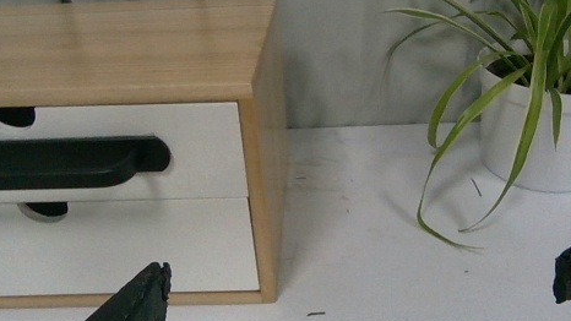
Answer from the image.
**Question:** If the end effector travels 20 in straight along where it's pointed, does it stop short of the drawer at (202, 143)? Answer in JSON.
**Answer:** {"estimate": false}

**Question:** How far must the arm move sideways so the gripper is aligned with the drawer at (202, 143) (inches)? Answer in JSON. Use signs: + is right.
**Answer:** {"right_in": -3.2}

